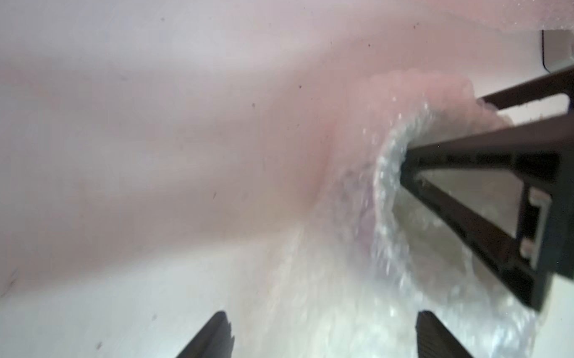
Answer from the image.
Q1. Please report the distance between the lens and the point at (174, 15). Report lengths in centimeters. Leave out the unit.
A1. 16.9

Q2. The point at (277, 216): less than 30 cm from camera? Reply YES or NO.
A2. YES

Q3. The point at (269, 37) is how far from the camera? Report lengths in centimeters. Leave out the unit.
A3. 18.5

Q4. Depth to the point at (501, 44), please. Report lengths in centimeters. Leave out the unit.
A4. 26.0

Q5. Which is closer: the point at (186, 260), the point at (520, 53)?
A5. point at (186, 260)

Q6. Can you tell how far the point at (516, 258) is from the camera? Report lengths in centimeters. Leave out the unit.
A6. 10.8

